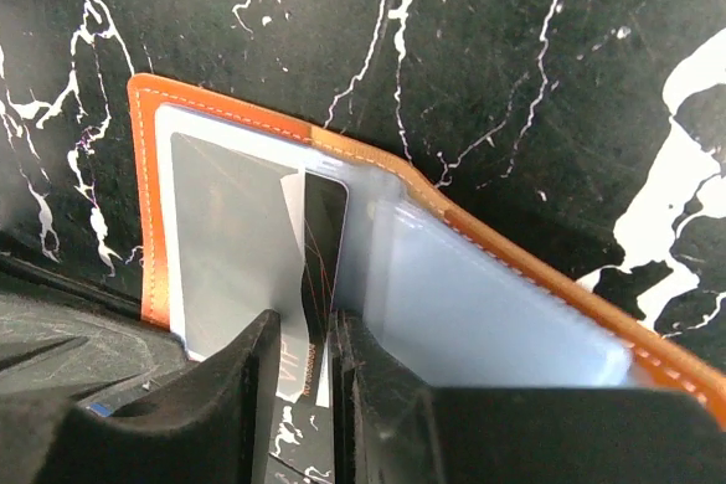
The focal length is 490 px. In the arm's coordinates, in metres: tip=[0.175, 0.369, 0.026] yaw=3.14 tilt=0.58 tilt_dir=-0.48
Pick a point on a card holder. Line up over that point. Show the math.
Card holder: at (437, 283)
Going straight down, the gripper lands at: (303, 317)
Offset right in the image ~ 0.038 m
Offset up in the image ~ 0.025 m
Image right, in the arm's axes = (cos(yaw), sin(yaw)) = (cos(3.14), sin(3.14)) = (-1.000, 0.002)
Image up, in the arm's axes = (-sin(yaw), cos(yaw)) = (-0.002, -1.000)
Move = offset right * image right + offset up * image up = 0.038 * (-1.000, 0.002) + 0.025 * (-0.002, -1.000) = (-0.038, -0.025) m
Goal = tip + move = (0.175, 0.369) + (-0.038, -0.025) = (0.137, 0.344) m
Distance to move = sqrt((-0.038)**2 + (-0.025)**2) = 0.045 m
Lined up before moving (within 0.02 m)? 0.045 >= 0.02, so no
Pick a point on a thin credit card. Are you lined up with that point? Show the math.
Thin credit card: at (258, 220)
Going straight down, the gripper lands at: (303, 317)
Offset right in the image ~ -0.014 m
Offset up in the image ~ 0.030 m
Image right, in the arm's axes = (cos(yaw), sin(yaw)) = (cos(3.14), sin(3.14)) = (-1.000, 0.002)
Image up, in the arm's axes = (-sin(yaw), cos(yaw)) = (-0.002, -1.000)
Move = offset right * image right + offset up * image up = -0.014 * (-1.000, 0.002) + 0.030 * (-0.002, -1.000) = (0.014, -0.030) m
Goal = tip + move = (0.175, 0.369) + (0.014, -0.030) = (0.189, 0.339) m
Distance to move = sqrt(0.014**2 + (-0.030)**2) = 0.033 m
Lined up (within 0.02 m)? 0.033 >= 0.02, so no
